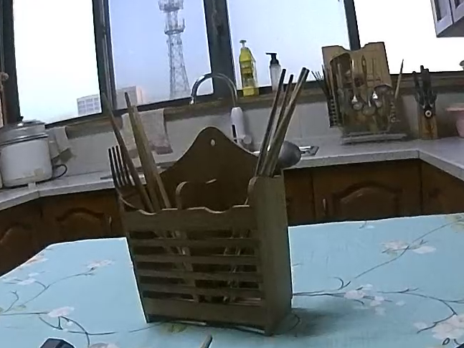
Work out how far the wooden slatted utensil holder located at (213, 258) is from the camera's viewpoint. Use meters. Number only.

0.389

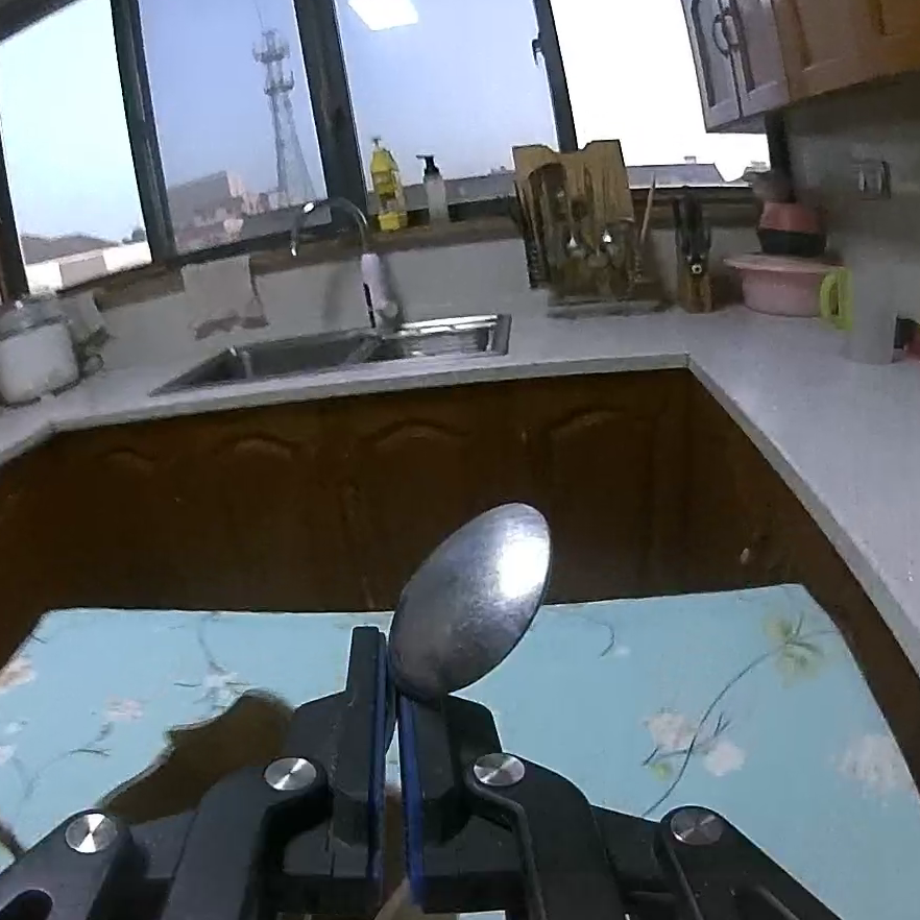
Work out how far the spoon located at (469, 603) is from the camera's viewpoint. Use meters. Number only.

0.100

